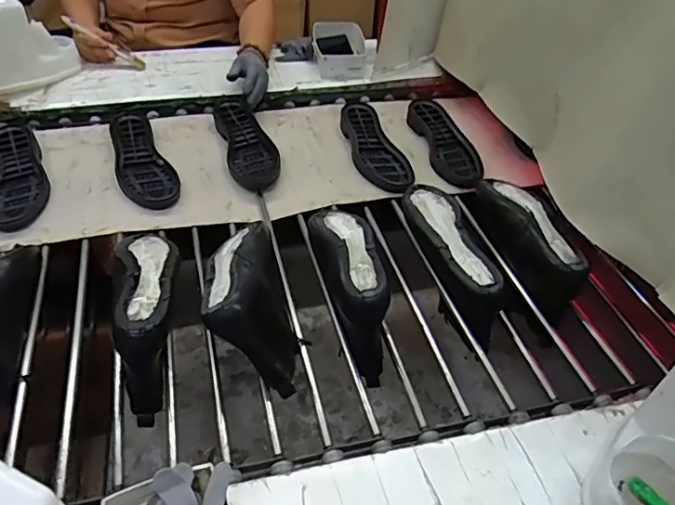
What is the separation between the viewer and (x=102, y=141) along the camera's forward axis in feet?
3.312

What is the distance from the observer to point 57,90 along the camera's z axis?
44.13 inches

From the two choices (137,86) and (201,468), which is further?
(137,86)

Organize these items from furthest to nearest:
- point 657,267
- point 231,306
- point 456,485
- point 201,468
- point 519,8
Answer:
point 519,8 → point 657,267 → point 231,306 → point 456,485 → point 201,468

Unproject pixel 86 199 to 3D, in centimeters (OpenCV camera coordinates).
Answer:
(-43.4, -9.2, 90.3)

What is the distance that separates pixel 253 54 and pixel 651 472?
1025 mm

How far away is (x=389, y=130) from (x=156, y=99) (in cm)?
50.3

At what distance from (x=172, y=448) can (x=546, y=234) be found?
0.596m

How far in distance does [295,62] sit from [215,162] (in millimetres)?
393

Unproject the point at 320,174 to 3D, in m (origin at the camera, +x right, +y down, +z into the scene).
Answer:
(-0.032, -0.145, 0.981)

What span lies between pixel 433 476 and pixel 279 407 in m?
0.321

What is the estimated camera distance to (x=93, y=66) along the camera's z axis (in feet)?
3.985

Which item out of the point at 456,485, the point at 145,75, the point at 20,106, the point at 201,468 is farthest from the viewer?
the point at 145,75

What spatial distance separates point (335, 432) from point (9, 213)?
636mm

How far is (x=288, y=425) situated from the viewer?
0.790 m

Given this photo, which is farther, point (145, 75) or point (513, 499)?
point (145, 75)

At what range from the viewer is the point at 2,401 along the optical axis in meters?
0.627

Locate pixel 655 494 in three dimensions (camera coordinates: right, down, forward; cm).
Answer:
(30.2, 23.1, 49.8)

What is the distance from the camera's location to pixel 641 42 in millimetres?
657

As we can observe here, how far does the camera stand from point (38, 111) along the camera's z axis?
42.19 inches

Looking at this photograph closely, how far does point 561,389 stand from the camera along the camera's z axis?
762 millimetres

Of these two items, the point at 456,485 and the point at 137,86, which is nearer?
the point at 456,485

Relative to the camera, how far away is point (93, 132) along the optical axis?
1.036 metres
